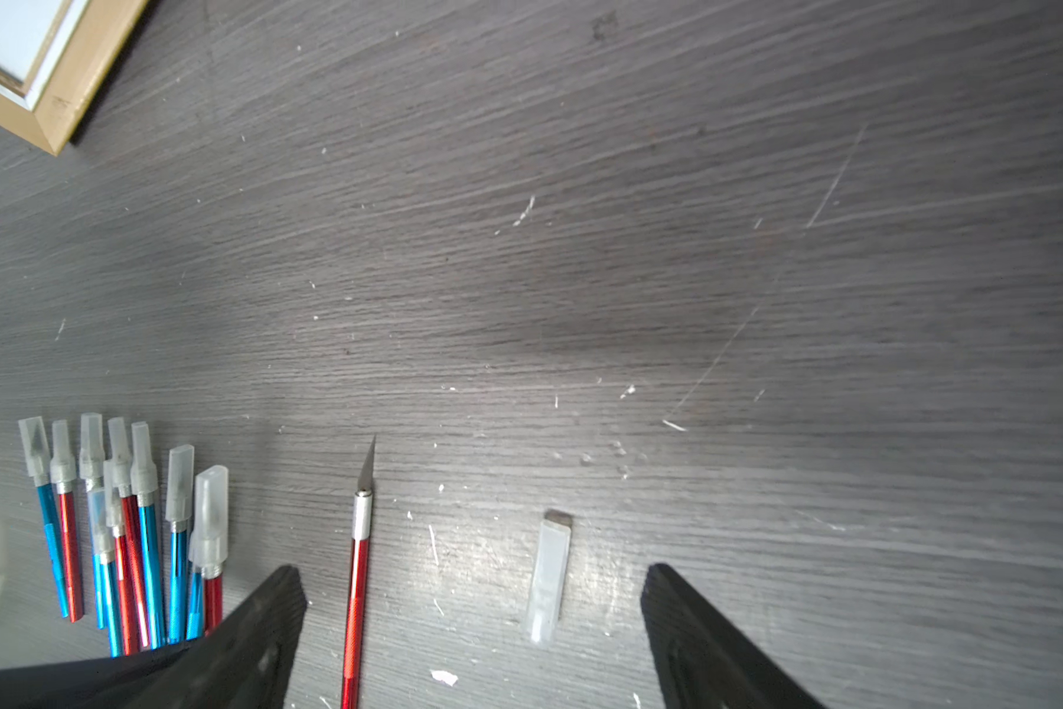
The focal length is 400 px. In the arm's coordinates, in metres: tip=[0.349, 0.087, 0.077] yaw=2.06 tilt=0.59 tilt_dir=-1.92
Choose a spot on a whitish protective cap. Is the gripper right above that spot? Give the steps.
Whitish protective cap: at (179, 478)
Spot straight below the gripper: (552, 491)
Offset right in the picture ≈ -0.219 m
Offset up in the picture ≈ -0.023 m (as if seen from straight overhead; perspective puts the point's pixel above the landing spot)
Picture right, in the arm's axes = (cos(yaw), sin(yaw)) = (cos(2.06), sin(2.06)) = (-0.470, 0.883)
Picture up, in the arm's axes = (-sin(yaw), cos(yaw)) = (-0.883, -0.470)
Move = offset right × picture right + offset up × picture up = -0.219 × (-0.470, 0.883) + (-0.023) × (-0.883, -0.470) = (0.123, -0.183) m
New position = tip + move = (0.349, 0.087) + (0.123, -0.183) = (0.472, -0.096) m
Distance to move = √(0.123² + (-0.183)²) = 0.220 m
Lined up (within 0.02 m)? 0.220 ≥ 0.02, so no
